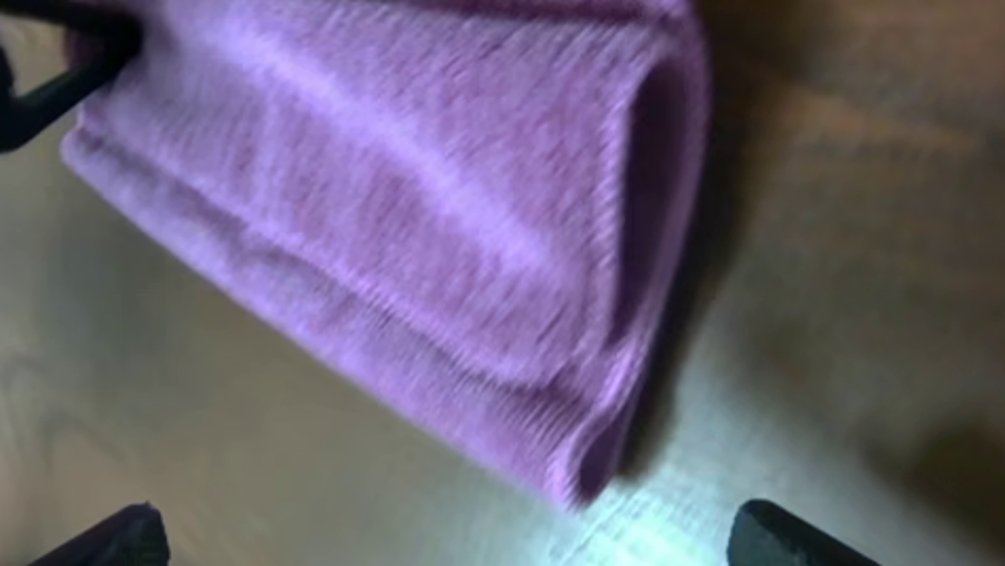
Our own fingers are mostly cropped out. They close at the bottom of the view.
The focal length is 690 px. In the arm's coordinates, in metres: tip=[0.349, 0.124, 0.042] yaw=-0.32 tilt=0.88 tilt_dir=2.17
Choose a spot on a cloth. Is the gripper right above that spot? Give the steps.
Cloth: at (395, 127)
Going straight down, the gripper lands at: (633, 494)
Gap right in the image: about -0.056 m
Gap up in the image: about 0.083 m
Image right, in the arm's axes = (cos(yaw), sin(yaw)) = (cos(-0.32), sin(-0.32)) = (0.949, -0.315)
Image up, in the arm's axes = (-sin(yaw), cos(yaw)) = (0.315, 0.949)
Move = gap right * image right + gap up * image up = -0.056 * (0.949, -0.315) + 0.083 * (0.315, 0.949) = (-0.027, 0.096) m
Target = tip + move = (0.349, 0.124) + (-0.027, 0.096) = (0.322, 0.220) m
Distance to move = sqrt((-0.027)^2 + 0.096^2) = 0.100 m
Lined up (within 0.02 m)? 0.100 >= 0.02, so no
